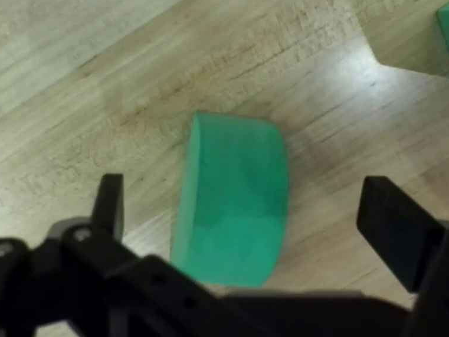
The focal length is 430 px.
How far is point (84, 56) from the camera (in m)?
0.210
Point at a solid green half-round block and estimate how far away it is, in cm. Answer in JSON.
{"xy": [229, 228], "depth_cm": 16.4}
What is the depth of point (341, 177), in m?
0.215
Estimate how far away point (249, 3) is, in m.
0.206
